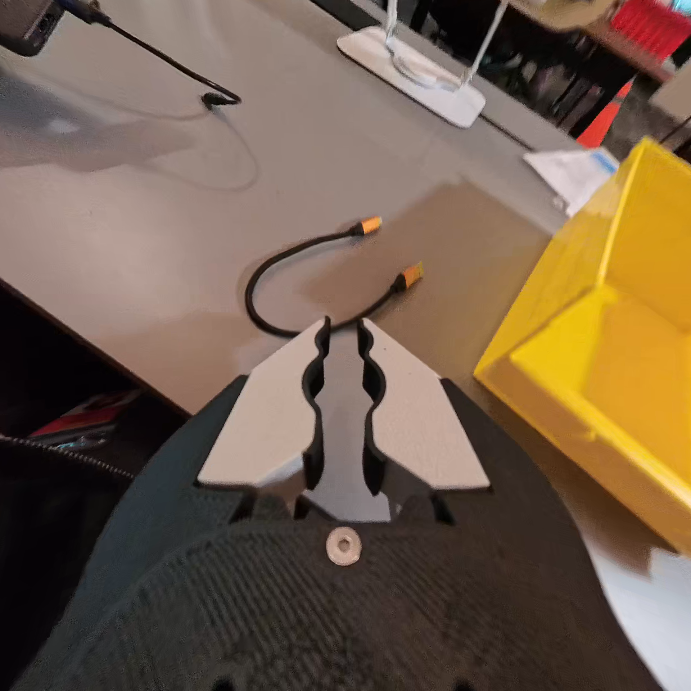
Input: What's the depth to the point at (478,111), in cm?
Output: 45.4 centimeters
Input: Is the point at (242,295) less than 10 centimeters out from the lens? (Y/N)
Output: N
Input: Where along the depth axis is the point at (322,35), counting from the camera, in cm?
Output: 41.7 centimeters
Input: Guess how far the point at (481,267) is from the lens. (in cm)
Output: 28.0 centimeters
